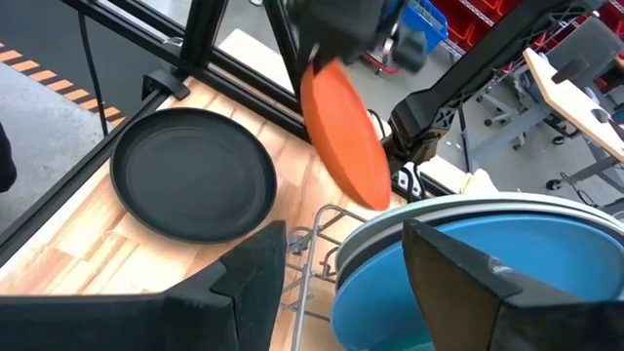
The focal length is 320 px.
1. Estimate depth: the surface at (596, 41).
roughly 2531 mm
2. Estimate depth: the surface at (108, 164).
roughly 359 mm
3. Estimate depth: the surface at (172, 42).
roughly 467 mm
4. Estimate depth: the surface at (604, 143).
roughly 1715 mm
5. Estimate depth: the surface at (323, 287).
roughly 409 mm
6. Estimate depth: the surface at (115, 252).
roughly 320 mm
